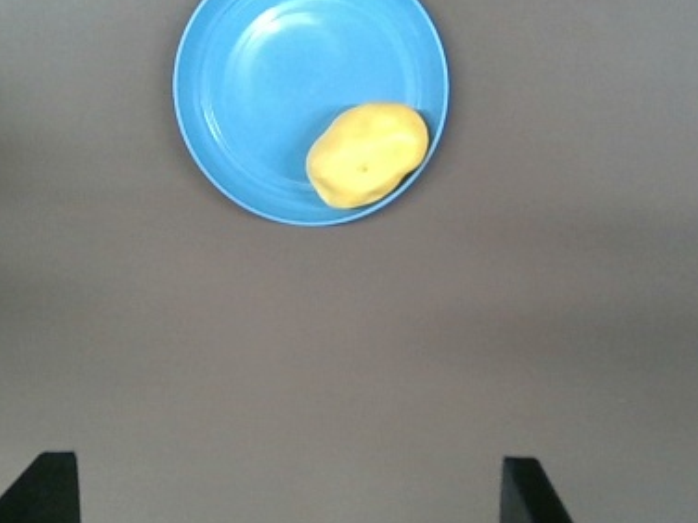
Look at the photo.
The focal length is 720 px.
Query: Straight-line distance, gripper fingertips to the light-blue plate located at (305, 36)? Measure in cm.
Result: 41.4 centimetres in a straight line.
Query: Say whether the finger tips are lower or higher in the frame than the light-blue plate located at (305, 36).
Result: The finger tips are lower in the frame.
